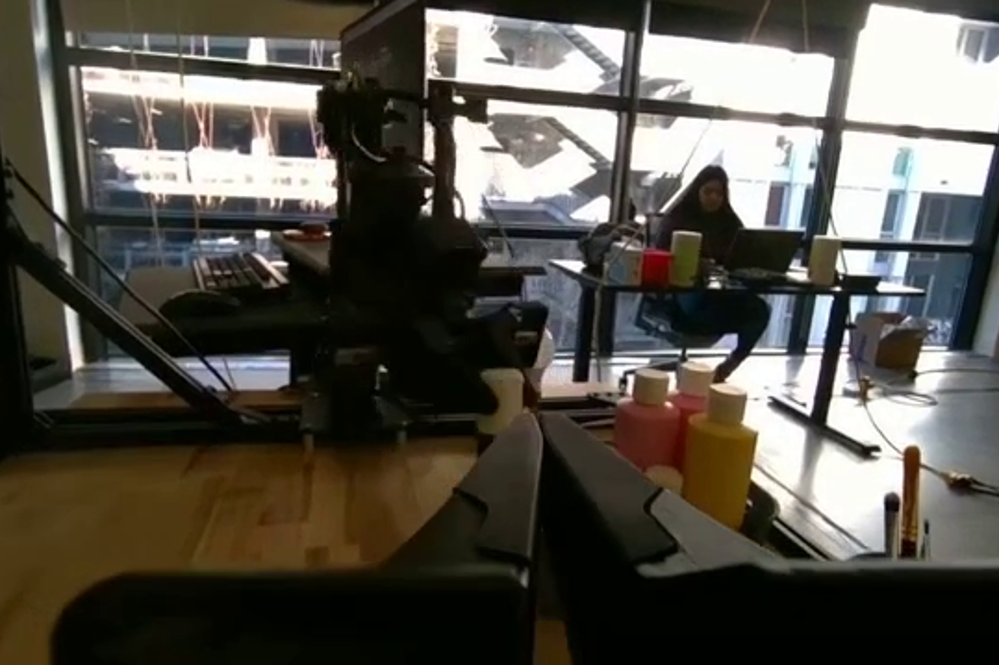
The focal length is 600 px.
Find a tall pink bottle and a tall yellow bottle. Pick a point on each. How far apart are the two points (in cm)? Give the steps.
Tall pink bottle: at (645, 414), depth ≈ 46.2 cm
Tall yellow bottle: at (723, 441), depth ≈ 43.0 cm
Difference in the image plane ≈ 5.0 cm
Depth difference = 46.2 - 43.0 = 3.2 cm
Straight-line distance = √(difference in the image plane² + depth difference²) = √(5.0² + 3.2²) = 5.9 cm
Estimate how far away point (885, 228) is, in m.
4.24
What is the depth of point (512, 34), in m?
3.42
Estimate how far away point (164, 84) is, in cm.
317.6
